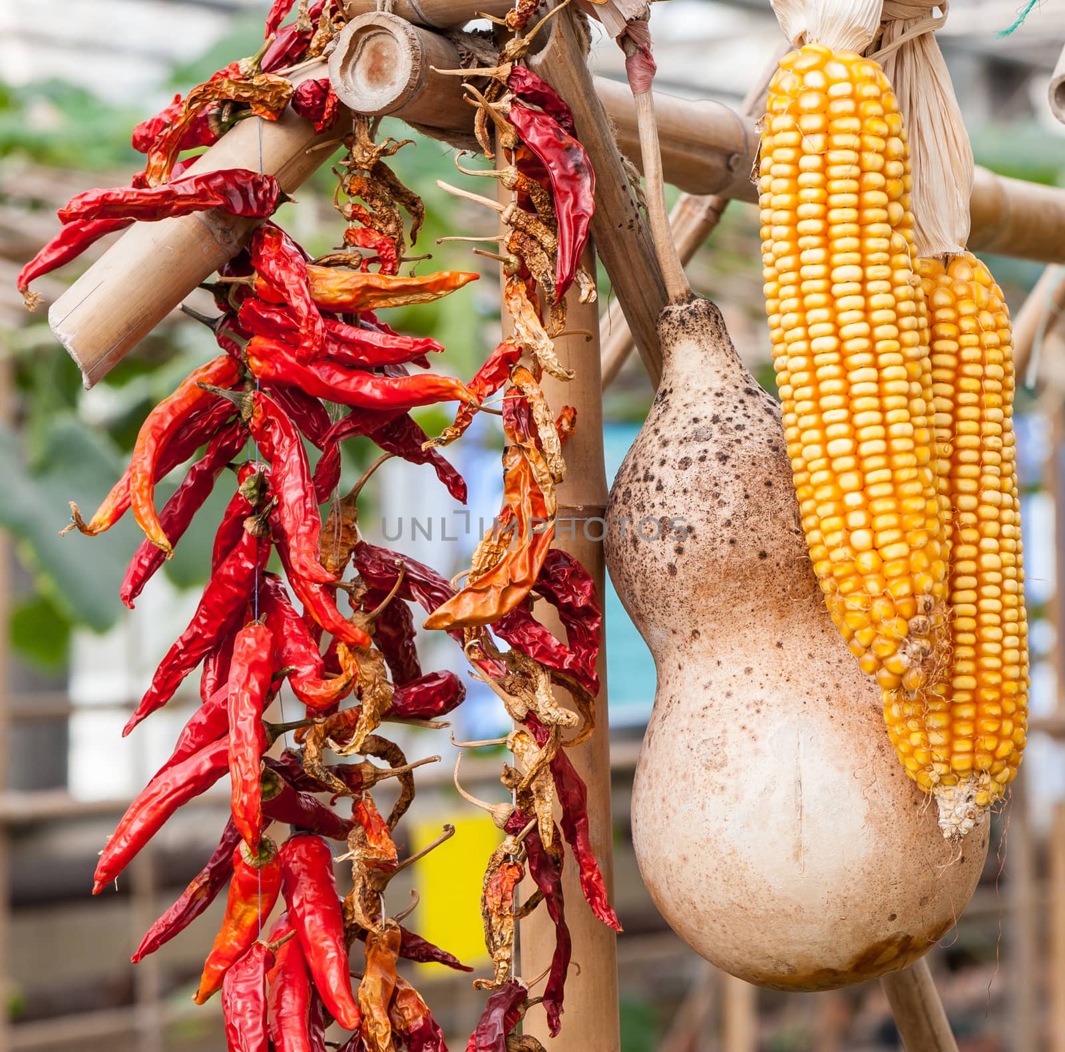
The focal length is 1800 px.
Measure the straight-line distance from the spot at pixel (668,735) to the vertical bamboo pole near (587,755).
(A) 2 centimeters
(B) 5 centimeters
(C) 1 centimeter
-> (B)
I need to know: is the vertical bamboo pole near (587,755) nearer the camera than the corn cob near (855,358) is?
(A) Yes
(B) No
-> (B)
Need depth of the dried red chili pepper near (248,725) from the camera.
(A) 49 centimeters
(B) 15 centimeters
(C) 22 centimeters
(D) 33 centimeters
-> (A)
